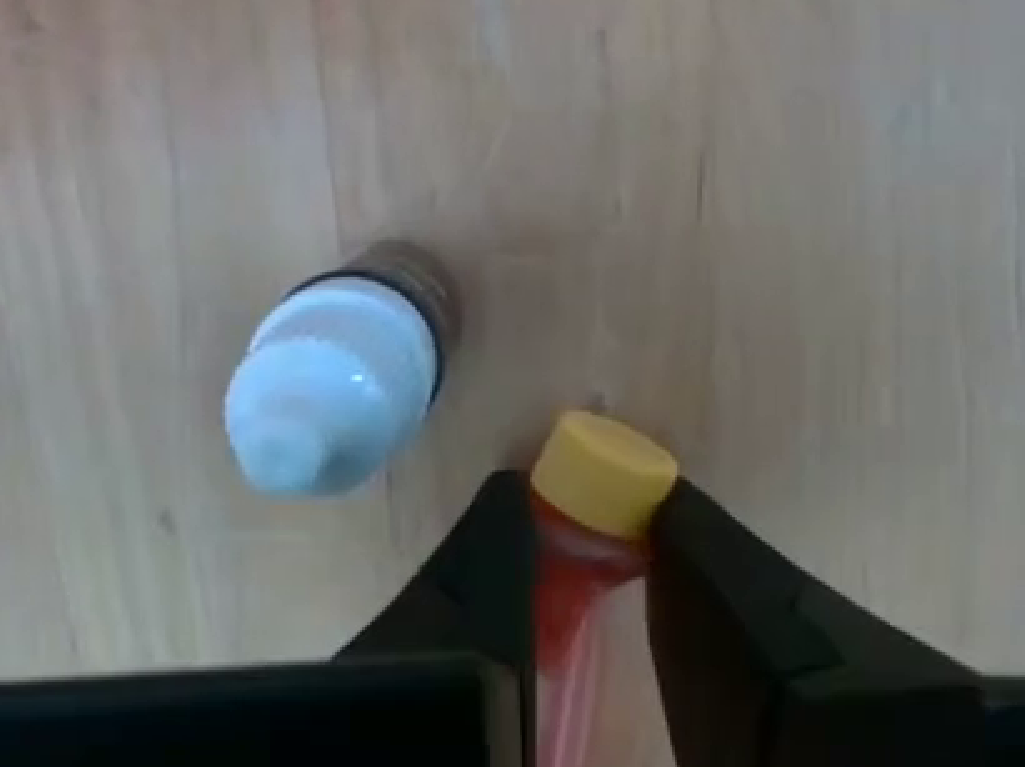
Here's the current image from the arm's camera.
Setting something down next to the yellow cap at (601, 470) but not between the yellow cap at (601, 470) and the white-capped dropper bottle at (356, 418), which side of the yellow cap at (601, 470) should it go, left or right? Right
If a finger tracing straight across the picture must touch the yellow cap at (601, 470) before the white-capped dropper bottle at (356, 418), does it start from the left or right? Right
